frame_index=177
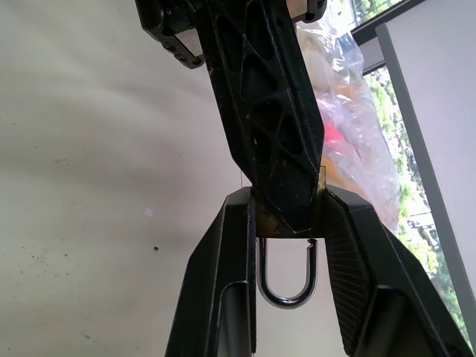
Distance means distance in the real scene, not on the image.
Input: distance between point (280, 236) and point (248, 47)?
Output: About 57 mm, straight-line.
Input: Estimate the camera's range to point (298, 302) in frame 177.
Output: That's 101 mm.
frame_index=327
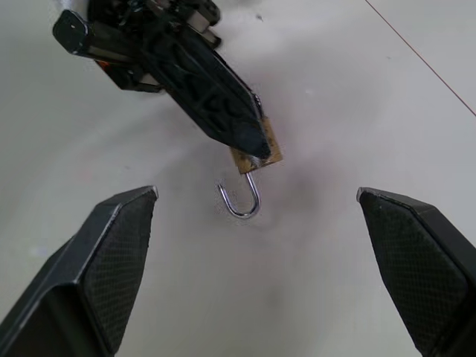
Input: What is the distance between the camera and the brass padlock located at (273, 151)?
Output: About 141 mm.
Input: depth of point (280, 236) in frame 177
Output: I'd say 90 mm.
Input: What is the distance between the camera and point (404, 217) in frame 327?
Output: Close to 76 mm.
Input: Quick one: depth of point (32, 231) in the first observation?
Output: That's 144 mm.
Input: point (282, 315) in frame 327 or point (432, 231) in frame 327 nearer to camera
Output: It looks like point (432, 231) in frame 327 is nearer.
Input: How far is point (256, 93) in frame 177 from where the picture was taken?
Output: 88 mm or so.
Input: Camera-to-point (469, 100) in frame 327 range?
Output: Roughly 212 mm from the viewpoint.
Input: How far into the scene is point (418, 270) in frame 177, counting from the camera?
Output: Maybe 61 mm.
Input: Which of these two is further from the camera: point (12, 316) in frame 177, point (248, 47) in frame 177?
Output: My answer is point (12, 316) in frame 177.
